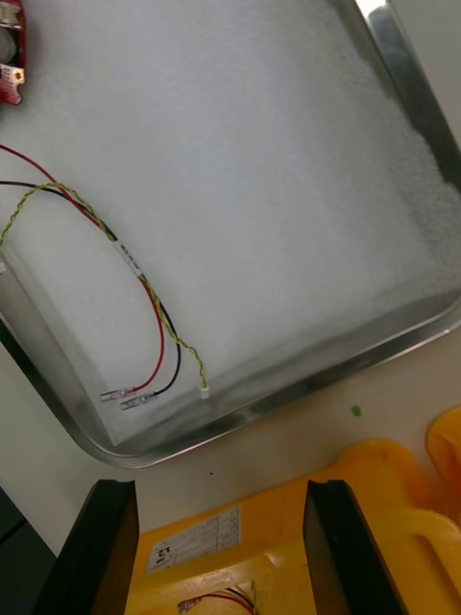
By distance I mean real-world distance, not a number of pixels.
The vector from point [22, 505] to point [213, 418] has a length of 209 mm.
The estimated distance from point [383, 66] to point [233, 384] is 182 mm.
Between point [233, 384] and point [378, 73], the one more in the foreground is point [378, 73].
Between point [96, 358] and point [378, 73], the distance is 226 mm.
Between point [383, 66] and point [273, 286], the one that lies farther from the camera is point [273, 286].
